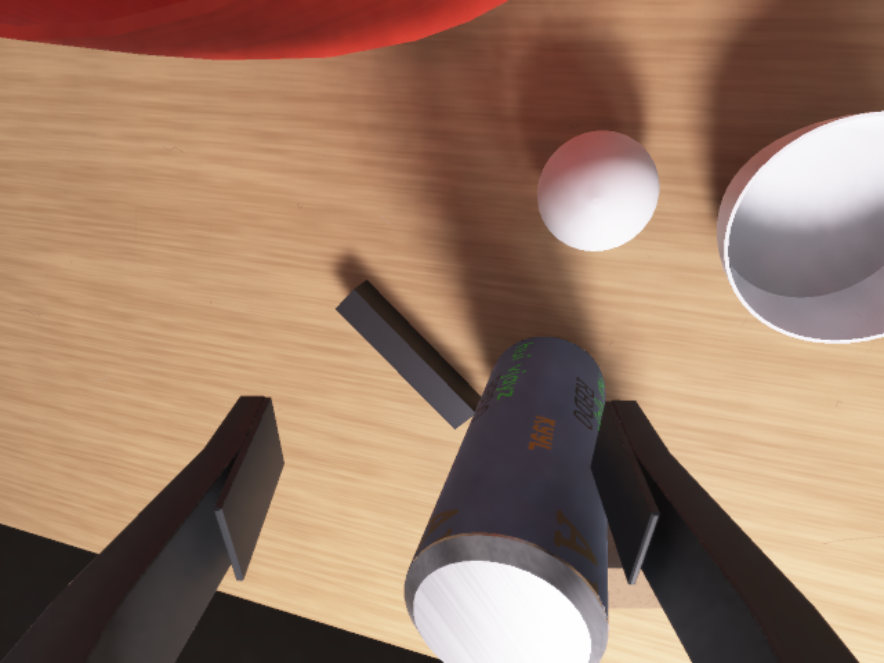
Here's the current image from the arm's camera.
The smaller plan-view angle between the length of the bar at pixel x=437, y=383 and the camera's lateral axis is 44 deg.
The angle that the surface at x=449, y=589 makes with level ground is 0 deg.
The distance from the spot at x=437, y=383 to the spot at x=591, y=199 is 11.5 centimeters.
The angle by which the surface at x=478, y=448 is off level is 90 deg.
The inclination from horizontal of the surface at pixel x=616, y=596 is 0 deg.
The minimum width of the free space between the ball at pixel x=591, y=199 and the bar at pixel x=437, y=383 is 8.5 centimeters.
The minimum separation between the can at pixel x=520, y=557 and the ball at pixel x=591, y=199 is 4.6 centimeters.
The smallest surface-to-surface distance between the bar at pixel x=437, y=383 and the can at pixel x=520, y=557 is 0.7 centimeters.
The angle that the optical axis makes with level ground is 62 deg.
